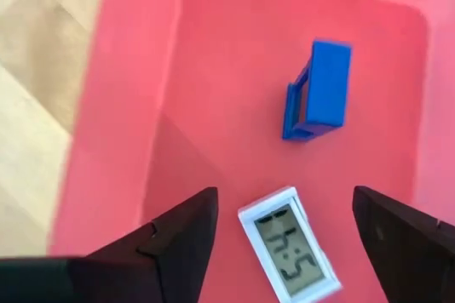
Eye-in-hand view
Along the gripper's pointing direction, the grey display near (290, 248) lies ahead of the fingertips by 2.8 cm.
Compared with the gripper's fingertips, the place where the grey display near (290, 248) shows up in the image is lower.
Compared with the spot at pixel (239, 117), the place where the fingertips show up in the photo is lower.
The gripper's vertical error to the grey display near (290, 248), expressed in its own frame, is 4.7 cm down.
